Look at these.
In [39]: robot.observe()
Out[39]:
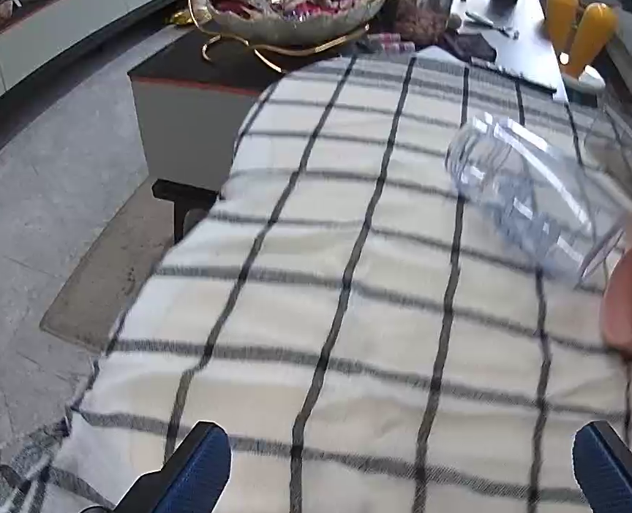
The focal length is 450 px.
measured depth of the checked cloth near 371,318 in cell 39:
0.245 m
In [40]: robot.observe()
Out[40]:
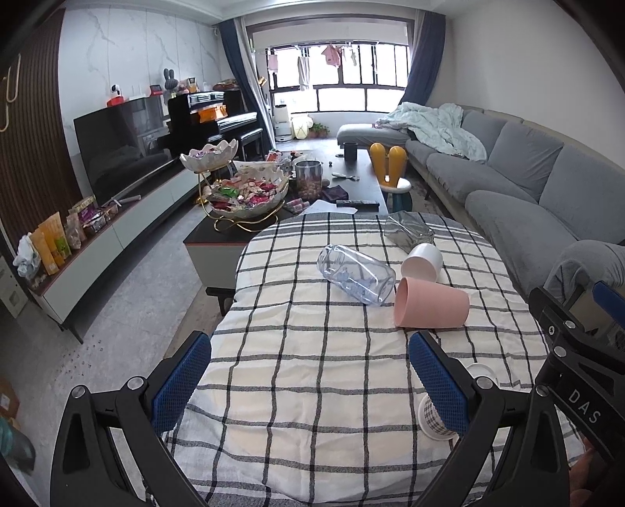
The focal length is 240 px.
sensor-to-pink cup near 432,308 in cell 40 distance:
0.297 m
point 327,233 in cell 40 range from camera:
0.552 m
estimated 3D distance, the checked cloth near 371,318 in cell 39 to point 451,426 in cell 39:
0.074 m
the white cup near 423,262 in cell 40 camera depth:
0.364 m
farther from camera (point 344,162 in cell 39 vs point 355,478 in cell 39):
point 344,162 in cell 39
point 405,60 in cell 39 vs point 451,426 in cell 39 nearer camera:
point 451,426 in cell 39
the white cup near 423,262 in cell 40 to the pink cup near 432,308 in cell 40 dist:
0.094 m
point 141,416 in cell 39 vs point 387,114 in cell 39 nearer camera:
point 141,416 in cell 39
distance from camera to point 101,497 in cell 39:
0.172 m
